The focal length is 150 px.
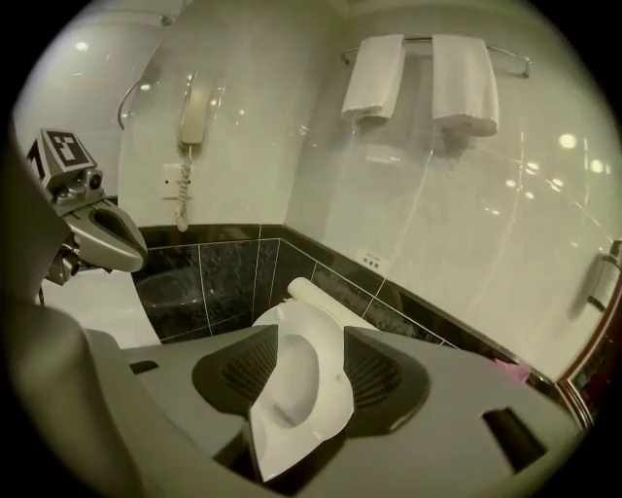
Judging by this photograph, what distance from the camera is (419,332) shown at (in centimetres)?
32.0

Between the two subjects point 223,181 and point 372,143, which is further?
point 223,181

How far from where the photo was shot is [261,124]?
0.371 metres

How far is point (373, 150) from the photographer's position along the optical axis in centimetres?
34.5

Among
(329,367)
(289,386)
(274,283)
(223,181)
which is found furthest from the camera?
(274,283)

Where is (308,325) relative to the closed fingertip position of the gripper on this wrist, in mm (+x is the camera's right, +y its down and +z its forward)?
(-2, 110, 211)

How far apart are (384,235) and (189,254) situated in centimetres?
59.2

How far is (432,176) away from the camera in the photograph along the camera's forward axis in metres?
0.265

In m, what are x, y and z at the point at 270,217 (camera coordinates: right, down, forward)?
(-0.169, -0.148, 0.571)

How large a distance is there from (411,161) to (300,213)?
404 millimetres

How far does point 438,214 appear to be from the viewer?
27.3cm

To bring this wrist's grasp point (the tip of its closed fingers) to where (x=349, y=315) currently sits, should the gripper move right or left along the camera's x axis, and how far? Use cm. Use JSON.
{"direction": "right", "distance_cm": 11.7}

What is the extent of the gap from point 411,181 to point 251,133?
0.485m

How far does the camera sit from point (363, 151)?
14.31 inches

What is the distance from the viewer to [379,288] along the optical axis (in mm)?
390

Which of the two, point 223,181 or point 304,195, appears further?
point 304,195

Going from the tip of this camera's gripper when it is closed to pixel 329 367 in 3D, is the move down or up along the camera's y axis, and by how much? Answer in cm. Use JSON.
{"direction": "down", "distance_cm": 17.7}

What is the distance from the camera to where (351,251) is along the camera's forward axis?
1.436 ft

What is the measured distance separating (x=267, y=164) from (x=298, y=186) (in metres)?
0.144

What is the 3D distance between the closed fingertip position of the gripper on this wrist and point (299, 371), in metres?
0.331

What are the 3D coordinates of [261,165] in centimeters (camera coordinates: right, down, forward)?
(-17.4, -30.4, 44.7)

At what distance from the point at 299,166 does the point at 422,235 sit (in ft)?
1.617

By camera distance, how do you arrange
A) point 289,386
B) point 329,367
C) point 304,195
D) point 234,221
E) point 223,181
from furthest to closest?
point 304,195
point 234,221
point 223,181
point 289,386
point 329,367

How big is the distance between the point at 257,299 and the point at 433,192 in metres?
0.815

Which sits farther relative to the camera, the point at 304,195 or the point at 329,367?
the point at 304,195

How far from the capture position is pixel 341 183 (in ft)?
1.404

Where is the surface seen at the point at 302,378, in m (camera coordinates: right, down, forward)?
(-0.025, 0.324, 0.314)
